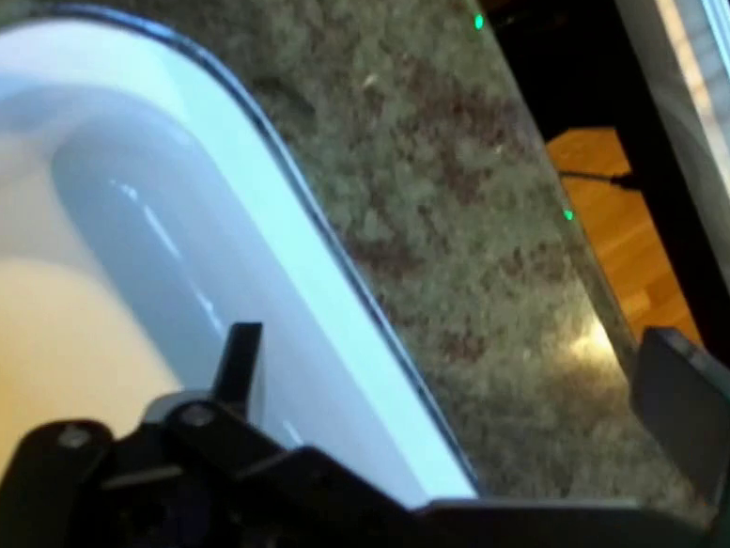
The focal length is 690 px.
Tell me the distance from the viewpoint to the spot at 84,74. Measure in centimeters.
22.1
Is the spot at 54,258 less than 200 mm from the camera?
No
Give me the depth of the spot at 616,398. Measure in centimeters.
29.1
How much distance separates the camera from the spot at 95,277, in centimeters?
24.8
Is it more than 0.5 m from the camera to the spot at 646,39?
No
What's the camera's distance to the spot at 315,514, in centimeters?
8.4
